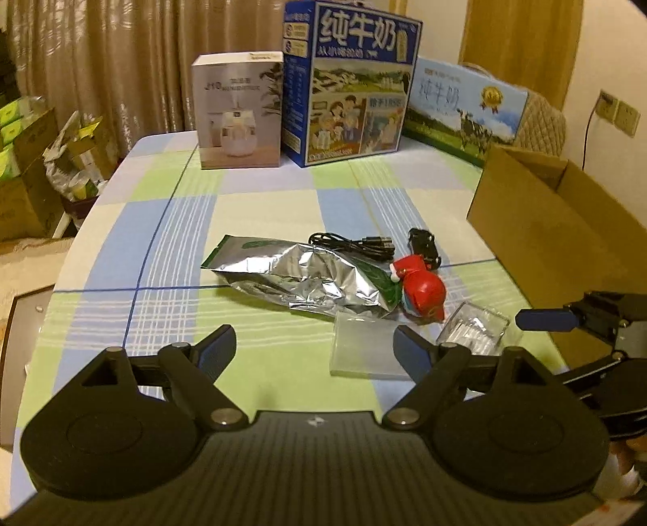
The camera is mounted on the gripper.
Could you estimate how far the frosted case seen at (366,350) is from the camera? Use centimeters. 24.4
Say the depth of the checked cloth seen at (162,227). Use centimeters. 35.3
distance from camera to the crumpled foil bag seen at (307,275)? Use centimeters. 27.6
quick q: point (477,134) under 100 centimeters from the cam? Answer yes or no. yes
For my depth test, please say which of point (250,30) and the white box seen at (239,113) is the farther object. point (250,30)
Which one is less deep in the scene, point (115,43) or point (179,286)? point (179,286)
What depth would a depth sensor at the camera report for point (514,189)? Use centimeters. 30.7
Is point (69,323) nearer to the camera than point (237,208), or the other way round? point (69,323)
